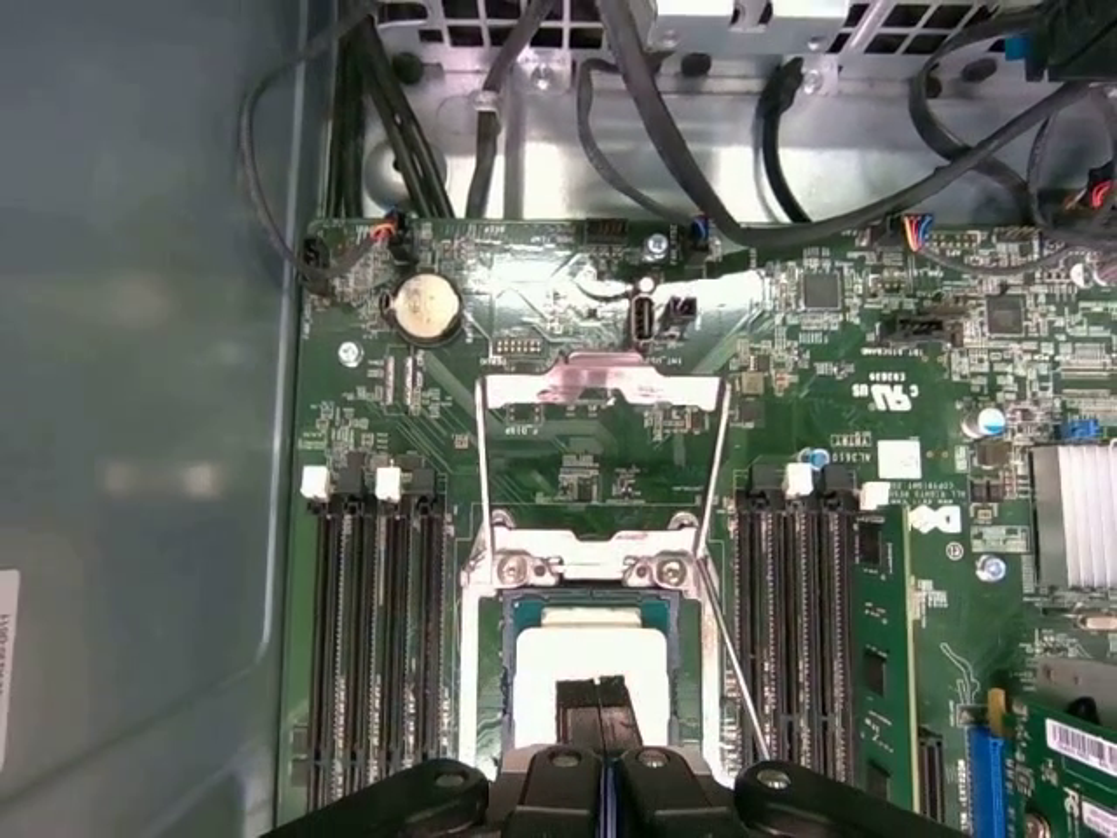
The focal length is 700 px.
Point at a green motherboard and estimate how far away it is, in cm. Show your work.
Position in the image: (548, 418)
Endpoints: (291, 517), (1041, 532)
Size in pixels = √((1041 - 291)² + (532 - 517)²) = 750 px
Real size ≈ 22.7 cm
Depth = focal length · real size / size in pixels = 700 · 22.7 / 750 = 21.2 cm
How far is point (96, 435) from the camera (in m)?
0.124
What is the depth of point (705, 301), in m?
0.216
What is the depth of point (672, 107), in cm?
23.8
